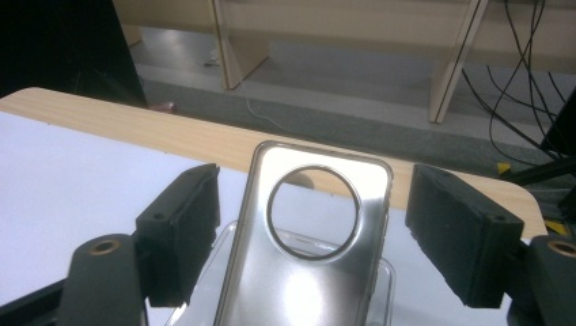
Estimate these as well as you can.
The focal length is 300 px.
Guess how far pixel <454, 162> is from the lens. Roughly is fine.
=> 140 cm
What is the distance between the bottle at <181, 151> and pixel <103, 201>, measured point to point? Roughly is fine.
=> No bottle in view, so I can't say.
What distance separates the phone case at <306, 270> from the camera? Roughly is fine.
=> 17 cm
